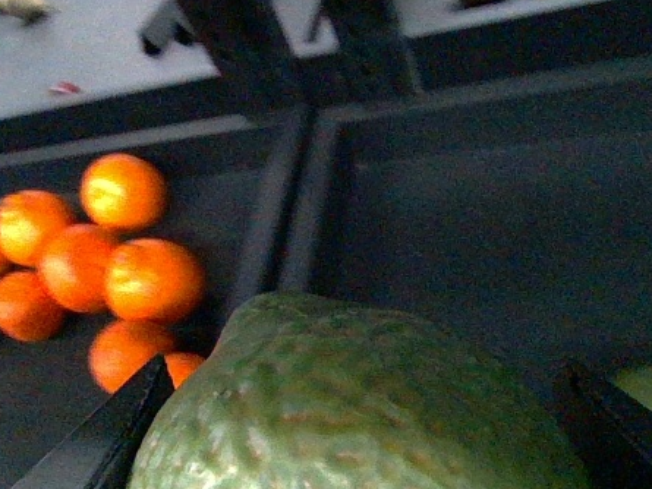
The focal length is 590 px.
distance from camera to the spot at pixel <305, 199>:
55.2 cm
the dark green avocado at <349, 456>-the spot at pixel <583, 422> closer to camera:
the dark green avocado at <349, 456>
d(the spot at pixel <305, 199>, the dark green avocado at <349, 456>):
49.5 cm
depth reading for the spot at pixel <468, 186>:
56.4 cm
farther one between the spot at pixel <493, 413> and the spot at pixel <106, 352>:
the spot at pixel <106, 352>
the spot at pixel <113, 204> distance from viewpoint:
63.6 cm
